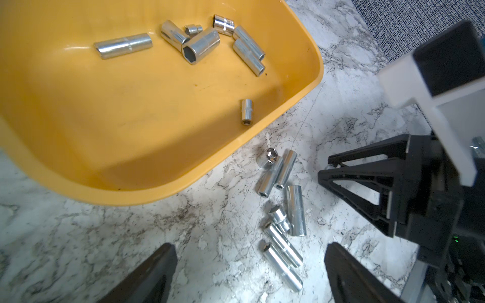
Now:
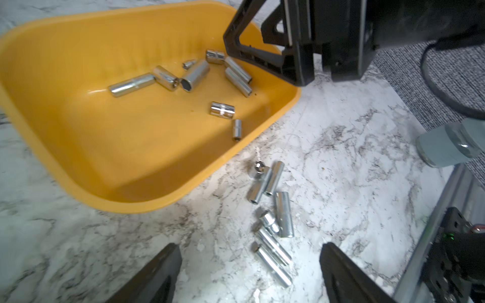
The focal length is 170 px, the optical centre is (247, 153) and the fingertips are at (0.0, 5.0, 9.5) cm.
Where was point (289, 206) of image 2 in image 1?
[301, 201]
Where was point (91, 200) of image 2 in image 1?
[65, 185]
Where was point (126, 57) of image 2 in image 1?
[117, 9]
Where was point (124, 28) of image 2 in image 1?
out of view
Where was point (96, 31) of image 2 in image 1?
out of view
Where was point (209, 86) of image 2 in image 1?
[215, 59]
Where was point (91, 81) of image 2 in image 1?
[72, 35]
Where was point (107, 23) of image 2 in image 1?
out of view
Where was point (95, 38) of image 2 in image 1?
out of view
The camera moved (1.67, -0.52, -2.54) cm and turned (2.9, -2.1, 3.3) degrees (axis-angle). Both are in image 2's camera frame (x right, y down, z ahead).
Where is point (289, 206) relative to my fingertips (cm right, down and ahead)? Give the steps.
Match in image 1: (301, 201)
Lens distortion: small
Without the rotation = (301, 201) rotated by (-2.9, 2.1, -3.3) degrees = (312, 208)
Disparity in x = 312 − 289 = 23 px
Pixels from centre = 312 − 247 = 65 px
Depth = (focal length × move right − pixels from centre × move ahead) ÷ disparity = (170 × 1.67 − 65 × (-2.54)) ÷ 23 = (283.9 − (-165.1)) ÷ 23 = 449 ÷ 23 = 19.5 cm
Right of the camera ≈ 4.8 cm
Down from the camera ≈ 5.7 cm
From the fingertips = (right, down, depth) − fingertips = (4.8, 5.7, 19.5) − (0.0, 5.0, 9.5) = (4.8, 0.7, 10.0) cm
Would closing now pinch that exact spot? no
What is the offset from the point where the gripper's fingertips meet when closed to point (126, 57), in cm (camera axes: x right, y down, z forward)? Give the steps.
Match in image 1: (117, 9)
Lens distortion: small
Without the rotation = (117, 9) rotated by (-2.9, 2.1, -3.3) degrees = (124, 34)
Disparity in y = 34 − 57 = -23 px
Pixels from centre = 34 − 153 = -119 px
Depth = (focal length × move down − pixels from centre × move ahead) ÷ disparity = (170 × (-0.52) − (-119) × (-2.54)) ÷ (-23) = (-88.4 − 302.26) ÷ (-23) = -390.66 ÷ (-23) = 17.0 cm
Right of the camera ≈ -12.2 cm
Down from the camera ≈ -9.1 cm
From the fingertips = (right, down, depth) − fingertips = (-12.2, -9.1, 17.0) − (0.0, 5.0, 9.5) = (-12.2, -14.1, 7.5) cm
Would closing now pinch that exact spot? no
